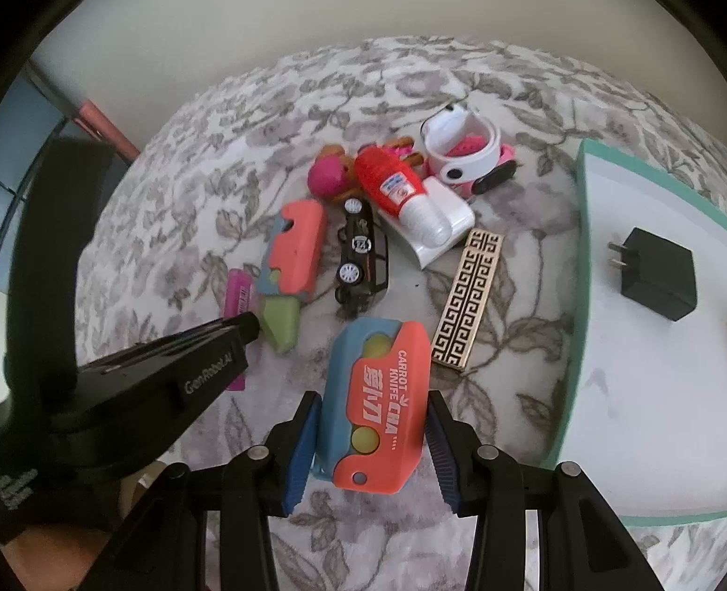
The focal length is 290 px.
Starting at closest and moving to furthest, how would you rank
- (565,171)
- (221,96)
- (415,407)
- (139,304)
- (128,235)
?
(415,407)
(565,171)
(139,304)
(128,235)
(221,96)

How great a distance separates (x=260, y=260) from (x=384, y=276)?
0.357ft

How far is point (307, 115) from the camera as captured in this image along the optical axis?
27.1 cm

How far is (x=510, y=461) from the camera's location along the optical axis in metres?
0.063

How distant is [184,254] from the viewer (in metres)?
0.251

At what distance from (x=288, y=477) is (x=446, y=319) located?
0.346ft

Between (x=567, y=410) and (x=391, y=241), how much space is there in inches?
5.49

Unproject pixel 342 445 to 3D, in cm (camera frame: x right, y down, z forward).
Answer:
(-0.8, 5.4, 9.4)

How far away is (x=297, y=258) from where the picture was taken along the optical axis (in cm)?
17.5

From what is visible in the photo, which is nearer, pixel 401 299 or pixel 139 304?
pixel 401 299

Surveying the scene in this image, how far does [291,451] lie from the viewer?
0.073 meters

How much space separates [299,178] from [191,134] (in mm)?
367

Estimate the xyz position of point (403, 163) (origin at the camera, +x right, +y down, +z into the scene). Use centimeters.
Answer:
(2.2, -7.5, 14.9)

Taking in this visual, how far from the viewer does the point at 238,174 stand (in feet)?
0.883

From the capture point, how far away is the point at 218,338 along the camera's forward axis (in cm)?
10.0

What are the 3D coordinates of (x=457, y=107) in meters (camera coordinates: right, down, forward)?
(0.060, -0.126, 0.154)

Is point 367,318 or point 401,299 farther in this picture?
point 401,299

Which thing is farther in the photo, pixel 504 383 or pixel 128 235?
pixel 128 235

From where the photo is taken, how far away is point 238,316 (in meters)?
0.162

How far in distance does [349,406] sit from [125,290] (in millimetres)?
358

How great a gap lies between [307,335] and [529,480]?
14.6cm

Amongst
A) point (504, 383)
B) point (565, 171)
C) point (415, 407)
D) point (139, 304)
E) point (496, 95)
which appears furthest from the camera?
point (139, 304)

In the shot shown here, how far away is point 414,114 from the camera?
0.227 m
